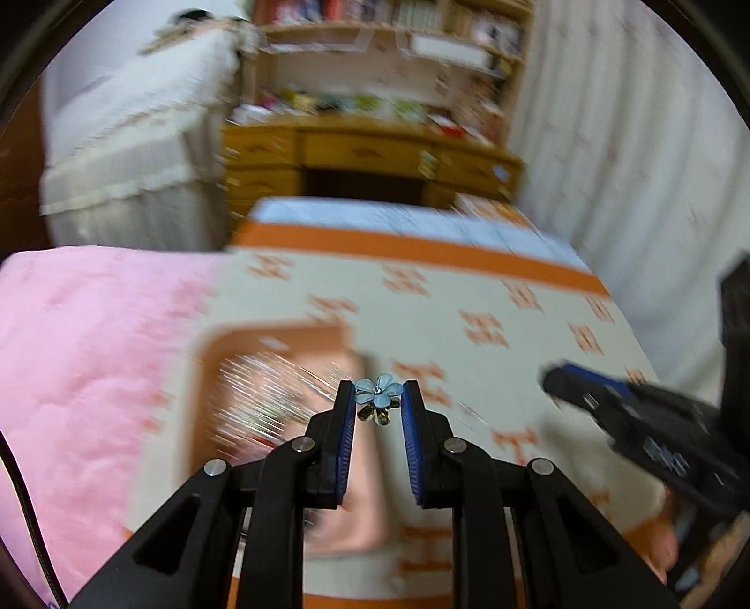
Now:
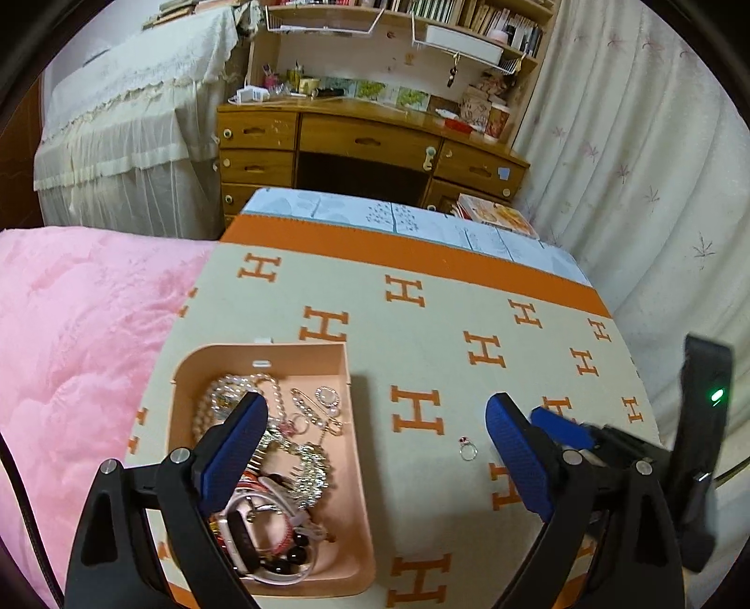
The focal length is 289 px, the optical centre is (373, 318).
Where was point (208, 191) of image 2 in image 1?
[217, 210]
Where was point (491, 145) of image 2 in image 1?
[487, 147]
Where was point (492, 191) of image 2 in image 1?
[490, 190]
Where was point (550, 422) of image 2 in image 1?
moved
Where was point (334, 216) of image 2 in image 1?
[338, 220]
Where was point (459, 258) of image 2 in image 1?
[457, 251]
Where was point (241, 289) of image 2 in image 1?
[254, 288]
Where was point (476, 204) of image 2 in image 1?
[474, 202]
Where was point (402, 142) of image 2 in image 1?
[400, 150]
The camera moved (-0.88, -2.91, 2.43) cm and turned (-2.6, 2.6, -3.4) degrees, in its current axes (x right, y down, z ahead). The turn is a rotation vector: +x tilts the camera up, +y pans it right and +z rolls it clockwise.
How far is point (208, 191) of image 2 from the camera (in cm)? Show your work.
Same point in image 1: (217, 210)
Lens distortion: too large to triangulate
Depth by eye ≈ 101.1 cm
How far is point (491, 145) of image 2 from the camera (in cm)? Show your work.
Same point in image 1: (487, 147)
Lens distortion: too large to triangulate
Depth by eye ≈ 89.3 cm
